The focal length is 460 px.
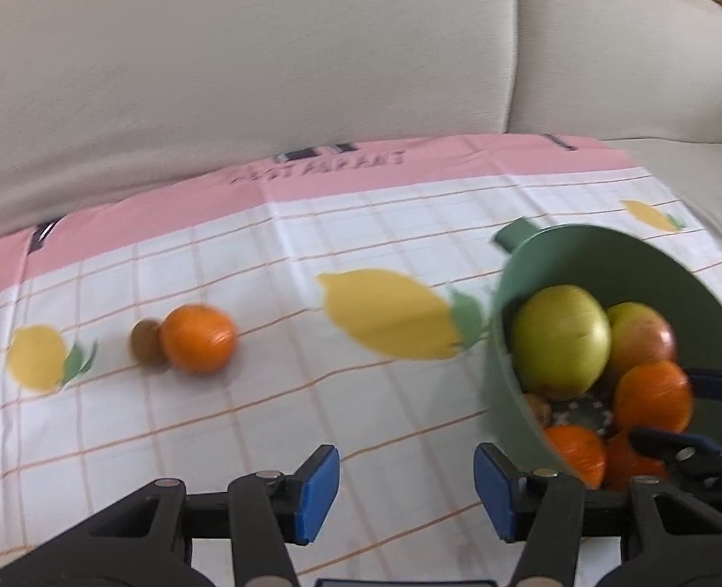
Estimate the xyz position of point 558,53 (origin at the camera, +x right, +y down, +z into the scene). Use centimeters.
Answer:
(25.1, -32.8, 51.6)

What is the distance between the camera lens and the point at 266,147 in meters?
0.463

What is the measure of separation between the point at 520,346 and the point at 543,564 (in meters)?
0.210

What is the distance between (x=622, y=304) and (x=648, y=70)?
542 millimetres

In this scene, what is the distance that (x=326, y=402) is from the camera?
0.264 metres

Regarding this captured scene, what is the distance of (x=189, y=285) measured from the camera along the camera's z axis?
1.042 feet

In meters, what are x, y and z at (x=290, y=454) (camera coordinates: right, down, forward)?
(-0.041, 0.088, 0.244)

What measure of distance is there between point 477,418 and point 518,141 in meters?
0.373

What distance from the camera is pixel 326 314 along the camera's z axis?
0.995 feet

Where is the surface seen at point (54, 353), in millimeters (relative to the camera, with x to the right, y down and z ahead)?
(-219, 35, 274)

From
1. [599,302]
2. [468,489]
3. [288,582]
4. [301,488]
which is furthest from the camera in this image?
[599,302]

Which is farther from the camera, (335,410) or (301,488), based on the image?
(335,410)

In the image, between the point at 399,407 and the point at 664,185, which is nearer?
the point at 399,407

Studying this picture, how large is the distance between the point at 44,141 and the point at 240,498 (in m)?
0.448

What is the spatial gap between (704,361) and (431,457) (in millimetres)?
210

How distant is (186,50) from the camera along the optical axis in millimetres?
382

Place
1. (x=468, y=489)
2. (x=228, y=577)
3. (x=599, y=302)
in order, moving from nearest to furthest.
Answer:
1. (x=228, y=577)
2. (x=468, y=489)
3. (x=599, y=302)

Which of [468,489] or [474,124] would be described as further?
[474,124]

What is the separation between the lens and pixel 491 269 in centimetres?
34.8

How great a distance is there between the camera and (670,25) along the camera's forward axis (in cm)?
54.1

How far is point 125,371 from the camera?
27.0 centimetres

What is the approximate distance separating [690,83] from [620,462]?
0.763 m

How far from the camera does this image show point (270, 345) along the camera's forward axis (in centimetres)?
28.6
